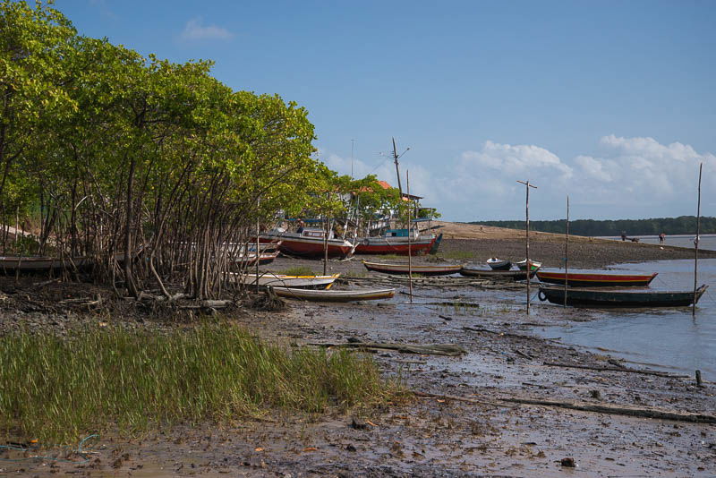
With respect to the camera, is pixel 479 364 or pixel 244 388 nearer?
pixel 244 388

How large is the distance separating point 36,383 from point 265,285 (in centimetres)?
1305

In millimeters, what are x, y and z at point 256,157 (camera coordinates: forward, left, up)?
(15836, 2569, 2071)

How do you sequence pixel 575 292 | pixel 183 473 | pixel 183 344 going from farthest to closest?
pixel 575 292, pixel 183 344, pixel 183 473

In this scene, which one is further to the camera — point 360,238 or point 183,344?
point 360,238

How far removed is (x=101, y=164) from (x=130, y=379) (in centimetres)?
1066

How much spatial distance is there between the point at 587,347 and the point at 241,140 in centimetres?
1032

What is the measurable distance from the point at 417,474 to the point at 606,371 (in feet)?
25.8

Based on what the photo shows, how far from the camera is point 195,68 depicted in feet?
56.5

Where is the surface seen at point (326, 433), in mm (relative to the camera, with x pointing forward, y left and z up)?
(7102, 360, -2207)

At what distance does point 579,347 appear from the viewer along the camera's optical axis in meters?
16.0

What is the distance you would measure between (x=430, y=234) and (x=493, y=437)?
58.5m

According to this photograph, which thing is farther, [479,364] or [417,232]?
[417,232]

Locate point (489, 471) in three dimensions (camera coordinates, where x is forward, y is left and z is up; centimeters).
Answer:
(608, -127, -226)

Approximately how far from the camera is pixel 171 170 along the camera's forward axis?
15.9 m

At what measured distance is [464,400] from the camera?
28.9 ft

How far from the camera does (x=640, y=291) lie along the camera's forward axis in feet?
87.2

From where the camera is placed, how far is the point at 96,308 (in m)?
15.0

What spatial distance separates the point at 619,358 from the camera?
1497 centimetres

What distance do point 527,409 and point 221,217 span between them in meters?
11.4

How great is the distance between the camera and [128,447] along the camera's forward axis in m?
6.39

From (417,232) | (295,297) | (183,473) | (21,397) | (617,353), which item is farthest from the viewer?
(417,232)

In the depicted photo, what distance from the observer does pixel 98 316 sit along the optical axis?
14.4 meters
